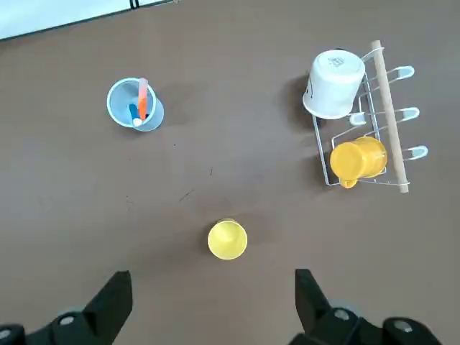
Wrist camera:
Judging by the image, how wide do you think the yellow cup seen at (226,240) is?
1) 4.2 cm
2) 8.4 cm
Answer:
2
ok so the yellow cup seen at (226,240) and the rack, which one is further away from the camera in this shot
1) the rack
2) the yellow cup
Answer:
2
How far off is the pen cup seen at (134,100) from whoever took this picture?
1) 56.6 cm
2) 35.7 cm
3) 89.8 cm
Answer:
1
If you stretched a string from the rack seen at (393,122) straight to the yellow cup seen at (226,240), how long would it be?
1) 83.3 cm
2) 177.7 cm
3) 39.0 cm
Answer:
3
